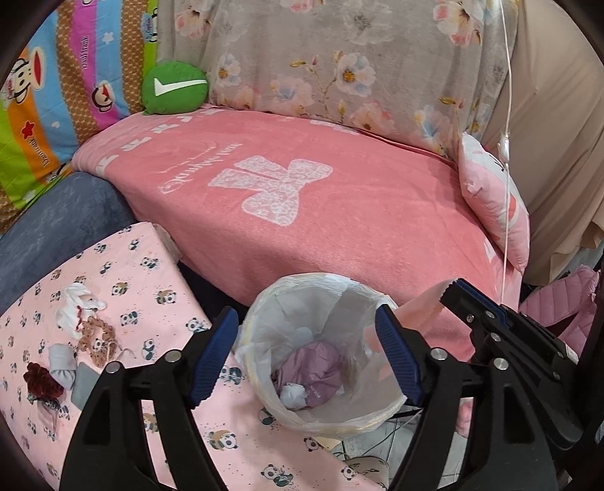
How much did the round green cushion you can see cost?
Can't tell from a photo.

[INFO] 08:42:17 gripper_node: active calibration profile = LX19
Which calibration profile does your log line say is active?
The log says the active calibration profile is LX19.

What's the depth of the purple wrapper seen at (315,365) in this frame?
433 millimetres

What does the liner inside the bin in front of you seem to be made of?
Thin plastic

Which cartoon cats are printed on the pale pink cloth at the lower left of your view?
The animals printed on that cloth are pandas, not cats.

